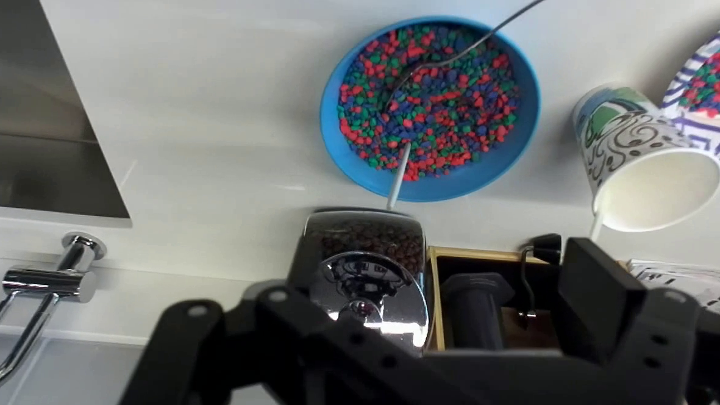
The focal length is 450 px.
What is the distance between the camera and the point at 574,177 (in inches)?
18.67

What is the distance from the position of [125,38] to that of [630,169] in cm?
43.2

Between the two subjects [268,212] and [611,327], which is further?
[268,212]

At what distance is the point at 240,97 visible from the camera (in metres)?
0.423

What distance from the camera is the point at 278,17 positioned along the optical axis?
36.6cm

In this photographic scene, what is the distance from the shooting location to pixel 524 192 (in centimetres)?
49.4

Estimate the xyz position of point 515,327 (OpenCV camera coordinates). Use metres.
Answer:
(0.211, 0.170, 0.606)

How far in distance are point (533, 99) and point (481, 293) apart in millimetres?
281

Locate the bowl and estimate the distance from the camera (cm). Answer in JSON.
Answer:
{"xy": [331, 123], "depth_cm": 37.8}

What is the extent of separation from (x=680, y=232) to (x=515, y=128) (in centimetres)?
30.4

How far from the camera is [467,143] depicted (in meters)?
0.409

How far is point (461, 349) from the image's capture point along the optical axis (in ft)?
1.690

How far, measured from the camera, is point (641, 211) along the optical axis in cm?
36.8

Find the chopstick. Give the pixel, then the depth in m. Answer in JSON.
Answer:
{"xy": [398, 179], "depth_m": 0.400}

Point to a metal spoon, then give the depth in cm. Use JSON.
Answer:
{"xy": [468, 50], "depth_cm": 31.9}

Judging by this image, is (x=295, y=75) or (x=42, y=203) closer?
(x=295, y=75)

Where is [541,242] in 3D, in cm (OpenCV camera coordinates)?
(22.0, 4.8, 54.2)

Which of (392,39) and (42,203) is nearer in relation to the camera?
(392,39)

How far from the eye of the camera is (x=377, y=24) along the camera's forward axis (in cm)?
36.5

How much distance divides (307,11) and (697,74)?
33.1cm
